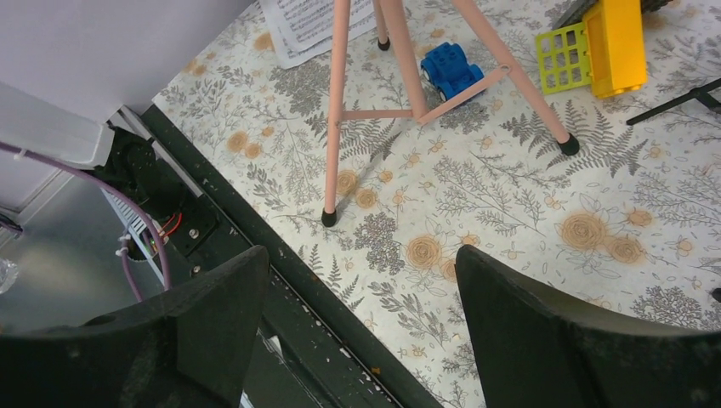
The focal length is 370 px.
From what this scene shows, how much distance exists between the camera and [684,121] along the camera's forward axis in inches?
15.91

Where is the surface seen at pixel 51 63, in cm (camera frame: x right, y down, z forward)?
(-53.1, -24.6, 61.7)

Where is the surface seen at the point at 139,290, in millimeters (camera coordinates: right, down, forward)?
(-330, 120, 534)

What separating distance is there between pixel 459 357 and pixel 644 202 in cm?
25.4

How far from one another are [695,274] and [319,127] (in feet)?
1.561

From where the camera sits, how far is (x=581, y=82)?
0.443m

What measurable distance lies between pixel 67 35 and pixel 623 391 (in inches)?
32.90

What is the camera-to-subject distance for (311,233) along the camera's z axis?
19.24 inches

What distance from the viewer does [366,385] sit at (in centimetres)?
39.4

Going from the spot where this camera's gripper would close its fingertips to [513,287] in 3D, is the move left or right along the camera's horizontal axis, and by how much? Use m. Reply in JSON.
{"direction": "right", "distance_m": 0.040}

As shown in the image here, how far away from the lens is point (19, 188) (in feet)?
2.255

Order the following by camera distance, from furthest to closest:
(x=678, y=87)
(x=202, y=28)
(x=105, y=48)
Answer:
(x=202, y=28) → (x=105, y=48) → (x=678, y=87)

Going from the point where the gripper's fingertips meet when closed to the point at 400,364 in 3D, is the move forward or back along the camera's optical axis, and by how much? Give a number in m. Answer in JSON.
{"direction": "forward", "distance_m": 0.248}

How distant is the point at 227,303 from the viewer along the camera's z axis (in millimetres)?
105

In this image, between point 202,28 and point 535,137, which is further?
point 202,28

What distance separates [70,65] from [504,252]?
77.0cm

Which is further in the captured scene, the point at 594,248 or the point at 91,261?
the point at 91,261

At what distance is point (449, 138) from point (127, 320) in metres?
0.453

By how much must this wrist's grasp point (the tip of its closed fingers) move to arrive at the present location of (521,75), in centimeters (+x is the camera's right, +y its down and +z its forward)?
(15.0, -14.4, 19.6)

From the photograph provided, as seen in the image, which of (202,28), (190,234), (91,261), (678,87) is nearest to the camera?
(678,87)

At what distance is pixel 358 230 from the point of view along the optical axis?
47.0cm

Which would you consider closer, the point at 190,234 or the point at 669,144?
the point at 669,144

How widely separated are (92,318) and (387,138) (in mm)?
511

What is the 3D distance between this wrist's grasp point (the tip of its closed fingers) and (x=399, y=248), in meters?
0.301

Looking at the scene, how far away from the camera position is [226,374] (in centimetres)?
10.5

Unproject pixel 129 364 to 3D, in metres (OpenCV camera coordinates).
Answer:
(-0.040, 0.027, 0.063)

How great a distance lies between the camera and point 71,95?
66.3 centimetres
